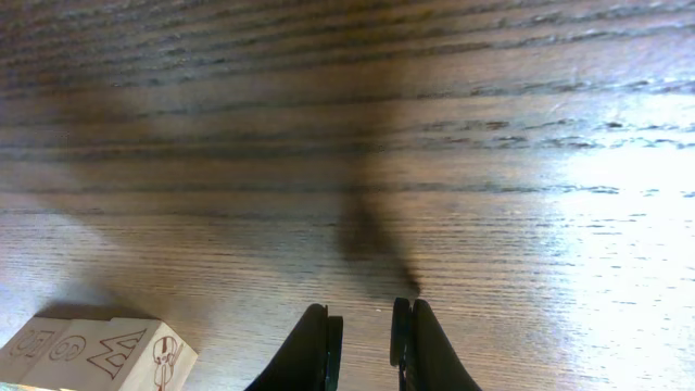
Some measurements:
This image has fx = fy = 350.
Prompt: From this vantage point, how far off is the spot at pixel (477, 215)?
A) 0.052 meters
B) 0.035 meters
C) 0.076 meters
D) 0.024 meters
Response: C) 0.076 meters

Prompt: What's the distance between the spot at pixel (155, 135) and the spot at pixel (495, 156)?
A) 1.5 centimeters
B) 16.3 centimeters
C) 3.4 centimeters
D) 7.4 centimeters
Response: D) 7.4 centimeters

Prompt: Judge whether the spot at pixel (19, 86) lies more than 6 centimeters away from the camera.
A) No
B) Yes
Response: B) Yes

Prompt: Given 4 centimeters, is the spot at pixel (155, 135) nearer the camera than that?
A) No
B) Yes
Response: A) No

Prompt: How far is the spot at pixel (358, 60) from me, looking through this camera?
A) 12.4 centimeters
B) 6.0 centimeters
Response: B) 6.0 centimeters

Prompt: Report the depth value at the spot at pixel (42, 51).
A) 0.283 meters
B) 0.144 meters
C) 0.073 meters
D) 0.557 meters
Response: C) 0.073 meters

